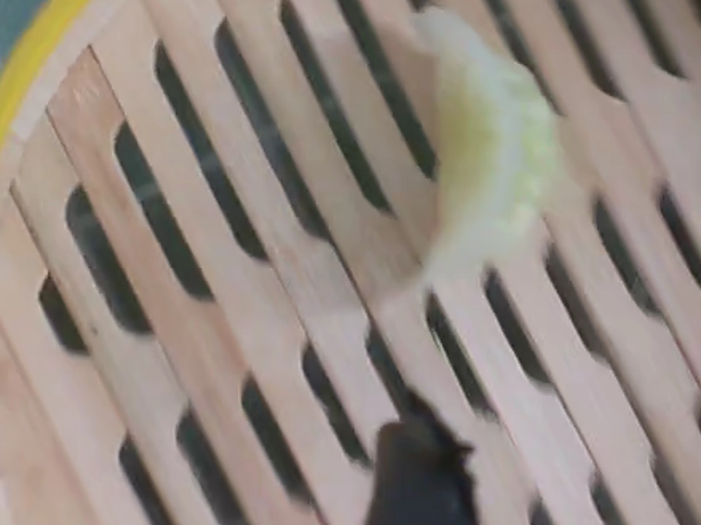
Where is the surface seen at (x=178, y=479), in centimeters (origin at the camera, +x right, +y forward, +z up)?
(-3.3, 27.7, -4.1)

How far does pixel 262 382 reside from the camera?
28.2 centimetres

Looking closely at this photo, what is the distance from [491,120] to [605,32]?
4.0 cm

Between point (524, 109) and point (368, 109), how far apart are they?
32 millimetres

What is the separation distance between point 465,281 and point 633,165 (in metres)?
0.04

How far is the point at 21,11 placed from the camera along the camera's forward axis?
30.8 cm

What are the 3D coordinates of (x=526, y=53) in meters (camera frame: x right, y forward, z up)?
(0.035, 0.288, 0.042)

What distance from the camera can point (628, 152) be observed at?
28.6 cm

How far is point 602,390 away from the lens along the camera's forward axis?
0.928 feet

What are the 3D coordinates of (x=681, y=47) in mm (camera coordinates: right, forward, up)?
(66, 288, 43)

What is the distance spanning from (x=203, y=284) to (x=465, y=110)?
0.213 feet

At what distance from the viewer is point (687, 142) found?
0.944 ft

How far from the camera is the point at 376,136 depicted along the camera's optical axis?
11.05 inches

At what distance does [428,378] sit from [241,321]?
1.50 inches

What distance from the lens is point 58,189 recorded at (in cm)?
27.3

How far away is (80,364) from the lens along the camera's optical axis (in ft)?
0.90

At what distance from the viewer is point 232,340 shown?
28.0 cm

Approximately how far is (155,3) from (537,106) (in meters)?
0.08
